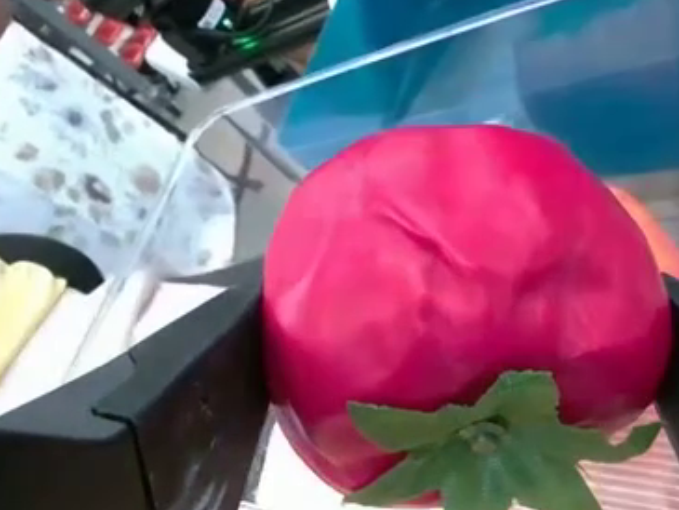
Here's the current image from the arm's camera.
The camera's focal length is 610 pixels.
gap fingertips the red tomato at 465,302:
2.9 centimeters
